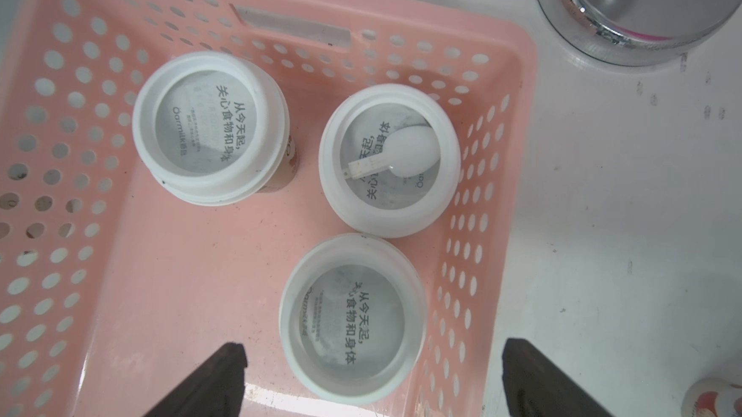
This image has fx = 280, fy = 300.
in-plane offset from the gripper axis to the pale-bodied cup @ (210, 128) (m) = left: 0.076; up: 0.050
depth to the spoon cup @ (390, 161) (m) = 0.141
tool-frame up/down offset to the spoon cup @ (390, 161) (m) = up: 0.036
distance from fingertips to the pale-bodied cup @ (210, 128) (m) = 0.119
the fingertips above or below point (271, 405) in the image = above
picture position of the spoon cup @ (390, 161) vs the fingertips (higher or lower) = higher
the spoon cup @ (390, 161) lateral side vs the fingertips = right
